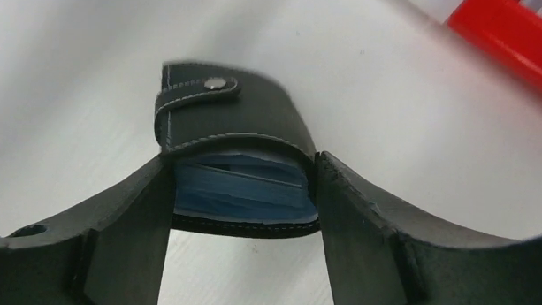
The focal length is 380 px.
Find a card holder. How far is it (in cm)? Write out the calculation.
Position in the image: (230, 129)
Edges: (161, 149), (315, 149)
Size in the image = 315 - 161 = 154 px
Physical size ≈ 5.7 cm
Distance = focal length × physical size / size in the image = 380 × 5.7 / 154 = 14.1 cm
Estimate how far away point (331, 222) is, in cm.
11.9
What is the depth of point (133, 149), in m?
0.24
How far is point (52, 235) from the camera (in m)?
0.07
